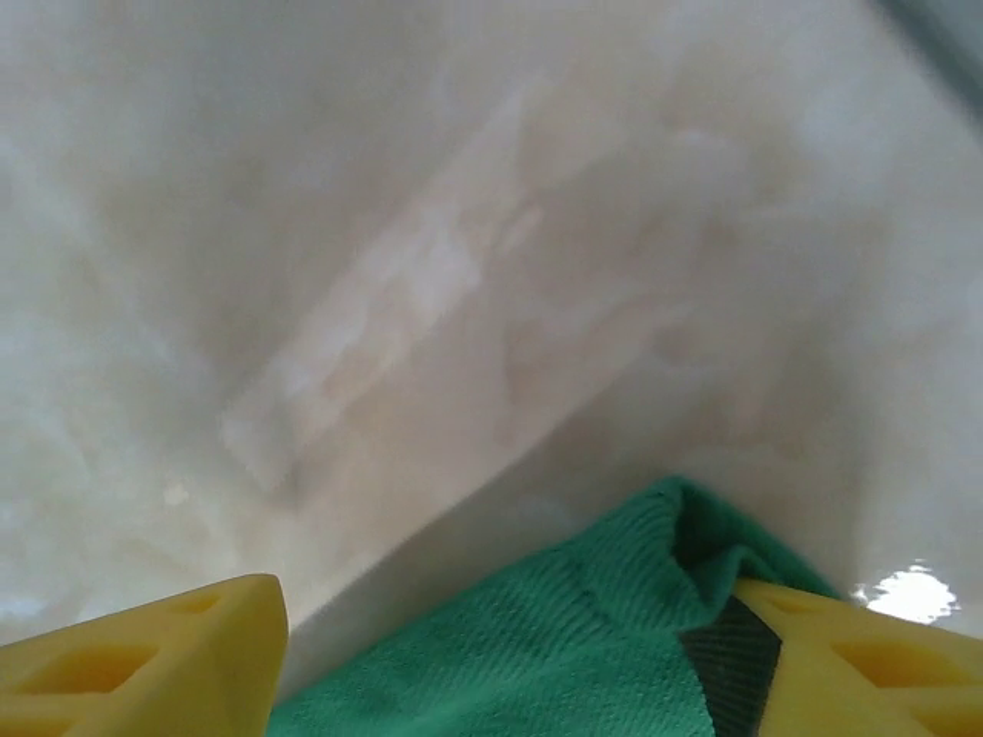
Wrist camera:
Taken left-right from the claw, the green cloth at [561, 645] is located 10 millimeters to the right.
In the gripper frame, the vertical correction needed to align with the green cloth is 6 millimeters down.
